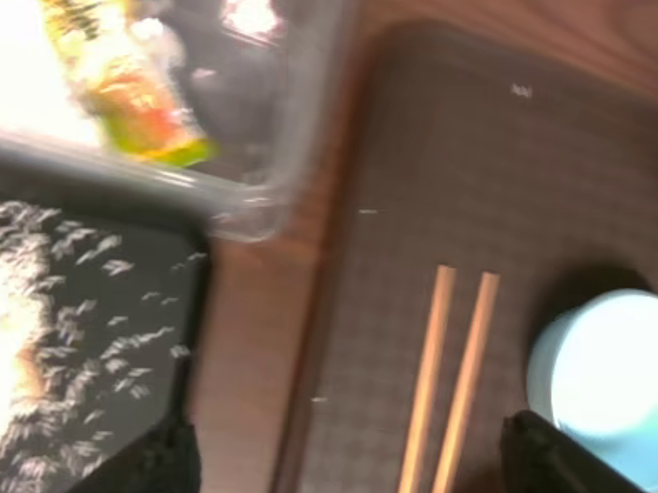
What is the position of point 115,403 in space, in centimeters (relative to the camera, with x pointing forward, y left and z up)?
(30.0, 11.7, -8.7)

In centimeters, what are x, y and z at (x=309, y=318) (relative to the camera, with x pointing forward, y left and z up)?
(33.0, 1.2, -4.4)

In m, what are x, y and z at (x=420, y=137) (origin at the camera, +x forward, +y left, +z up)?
(0.358, -0.061, 0.072)

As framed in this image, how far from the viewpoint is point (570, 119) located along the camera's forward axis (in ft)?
1.264

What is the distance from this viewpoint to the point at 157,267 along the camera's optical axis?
0.313 m

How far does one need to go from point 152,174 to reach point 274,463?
0.185m

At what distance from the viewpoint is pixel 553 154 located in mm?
379

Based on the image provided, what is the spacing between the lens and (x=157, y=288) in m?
0.312

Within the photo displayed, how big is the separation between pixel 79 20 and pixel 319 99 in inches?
5.53

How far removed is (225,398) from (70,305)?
100mm

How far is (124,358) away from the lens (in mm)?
303

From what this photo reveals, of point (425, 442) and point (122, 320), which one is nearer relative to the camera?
point (122, 320)

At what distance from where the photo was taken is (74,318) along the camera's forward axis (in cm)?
30.0

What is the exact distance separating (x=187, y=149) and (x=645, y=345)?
0.312 metres

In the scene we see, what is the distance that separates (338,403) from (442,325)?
82 millimetres

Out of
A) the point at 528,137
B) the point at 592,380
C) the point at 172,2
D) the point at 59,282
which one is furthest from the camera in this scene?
the point at 528,137

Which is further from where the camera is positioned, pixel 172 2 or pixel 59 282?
pixel 172 2

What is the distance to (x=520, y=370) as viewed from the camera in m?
0.354

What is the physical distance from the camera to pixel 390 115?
35.5cm

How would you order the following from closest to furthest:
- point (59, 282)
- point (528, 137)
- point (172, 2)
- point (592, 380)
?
point (59, 282), point (172, 2), point (592, 380), point (528, 137)

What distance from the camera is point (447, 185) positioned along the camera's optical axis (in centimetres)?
35.8

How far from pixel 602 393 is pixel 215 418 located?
0.249 metres

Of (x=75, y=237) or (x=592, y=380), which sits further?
(x=592, y=380)
